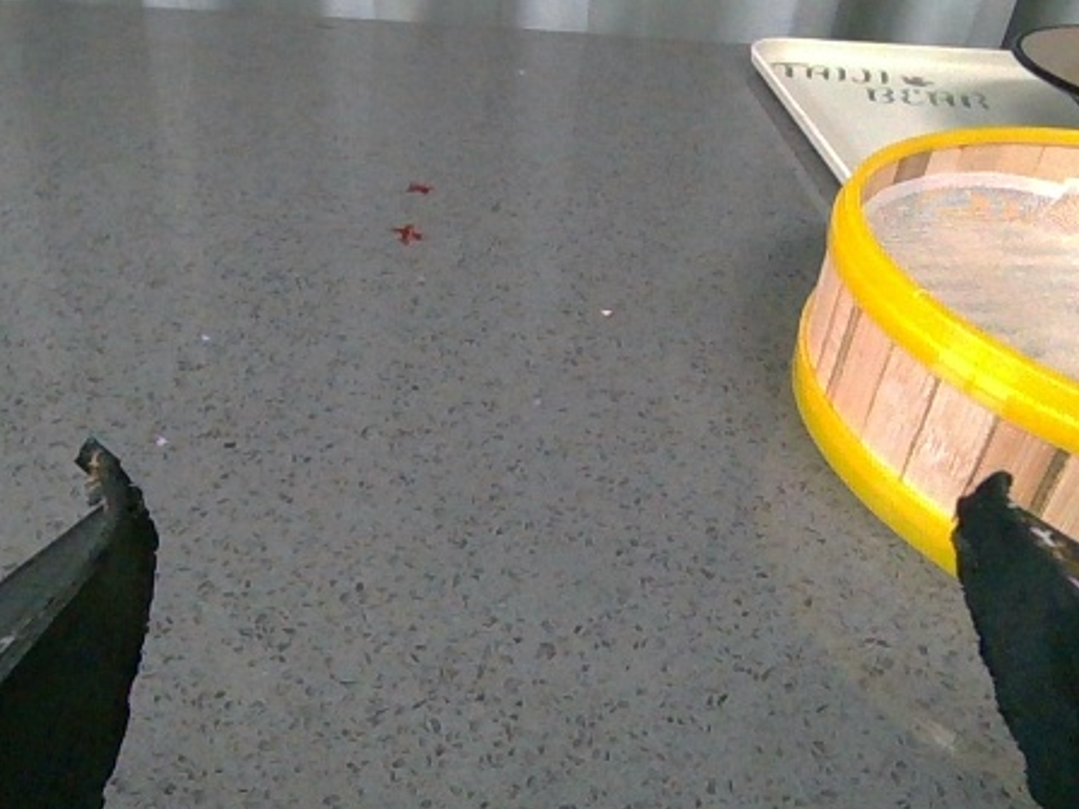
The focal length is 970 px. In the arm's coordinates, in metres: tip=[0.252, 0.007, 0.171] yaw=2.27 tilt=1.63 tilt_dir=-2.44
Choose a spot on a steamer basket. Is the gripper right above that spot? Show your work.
Steamer basket: at (921, 403)
Spot straight below the gripper: below the picture
Error right in the picture ~ 0.117 m
Error up in the picture ~ 0.139 m
Picture right, in the arm's axes = (cos(yaw), sin(yaw)) = (cos(2.27), sin(2.27)) = (-0.644, 0.765)
Picture up, in the arm's axes = (-sin(yaw), cos(yaw)) = (-0.765, -0.644)
Move = error right * picture right + error up * picture up = 0.117 * (-0.644, 0.765) + 0.139 * (-0.765, -0.644) = (-0.182, 0.000) m
Target = tip + move = (0.252, 0.007) + (-0.182, 0.000) = (0.070, 0.007) m
Distance to move = sqrt((-0.182)**2 + 0.000**2) = 0.182 m
Lined up (within 0.02 m)? 0.182 >= 0.02, so no
